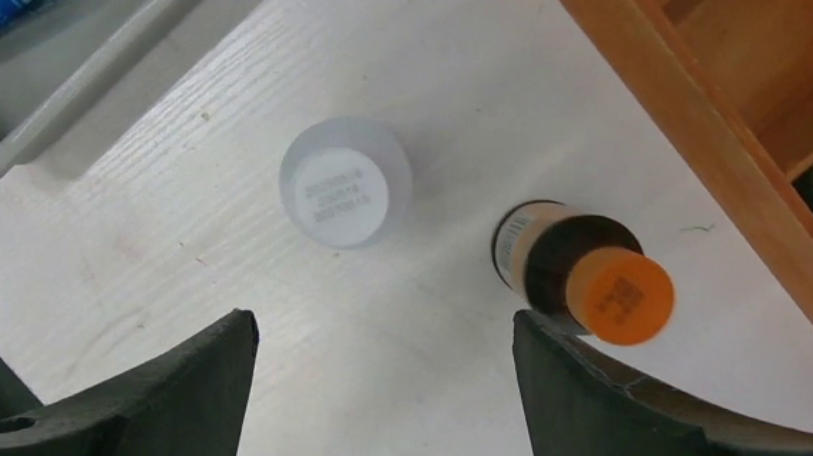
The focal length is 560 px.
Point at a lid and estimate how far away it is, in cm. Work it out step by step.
Location: (617, 290)
Edge pixels: (571, 272), (667, 319)
Apparent span = sqrt((667 - 571)^2 + (319 - 272)^2) = 107 px
Real span ≈ 3.1 cm
Depth = focal length * real span / apparent span = 560 * 3.1 / 107 = 16.2 cm
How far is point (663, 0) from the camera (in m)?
0.197
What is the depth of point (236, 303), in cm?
26.3
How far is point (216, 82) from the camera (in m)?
0.244
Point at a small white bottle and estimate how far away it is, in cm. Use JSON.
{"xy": [344, 173], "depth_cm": 15.5}
